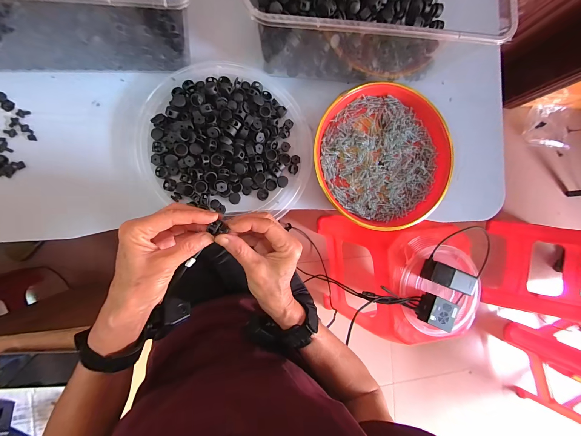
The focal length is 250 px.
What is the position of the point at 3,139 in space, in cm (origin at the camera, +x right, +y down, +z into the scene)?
(-35.0, -9.5, 30.9)

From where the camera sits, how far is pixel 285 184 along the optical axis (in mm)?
377

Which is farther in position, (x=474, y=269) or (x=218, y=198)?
(x=474, y=269)

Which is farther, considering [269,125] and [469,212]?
[469,212]

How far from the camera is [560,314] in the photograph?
119.2 cm

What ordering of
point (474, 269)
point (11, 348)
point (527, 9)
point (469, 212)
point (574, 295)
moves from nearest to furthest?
point (469, 212) < point (11, 348) < point (474, 269) < point (527, 9) < point (574, 295)

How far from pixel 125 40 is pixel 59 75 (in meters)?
0.129

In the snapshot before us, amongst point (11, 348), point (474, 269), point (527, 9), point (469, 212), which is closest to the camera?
point (469, 212)

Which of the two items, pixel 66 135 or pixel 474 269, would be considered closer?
pixel 66 135

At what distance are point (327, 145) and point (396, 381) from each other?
1.260 m

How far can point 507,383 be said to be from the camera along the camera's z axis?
1383 millimetres

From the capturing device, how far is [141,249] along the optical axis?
237 millimetres

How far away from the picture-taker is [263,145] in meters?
0.362

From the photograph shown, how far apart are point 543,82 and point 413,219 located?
119.1 centimetres

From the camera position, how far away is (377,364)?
1.210 meters

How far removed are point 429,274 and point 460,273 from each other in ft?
0.229

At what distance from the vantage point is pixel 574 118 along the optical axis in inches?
48.96

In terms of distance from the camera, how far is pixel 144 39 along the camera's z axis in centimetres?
27.5

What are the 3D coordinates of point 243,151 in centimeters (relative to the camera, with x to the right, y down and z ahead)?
(-6.4, -9.1, 34.6)

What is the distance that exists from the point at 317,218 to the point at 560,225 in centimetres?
148.3

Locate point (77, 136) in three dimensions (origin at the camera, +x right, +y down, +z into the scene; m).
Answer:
(-0.277, -0.106, 0.330)

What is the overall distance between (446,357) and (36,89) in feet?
5.393

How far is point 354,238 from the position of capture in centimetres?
83.3
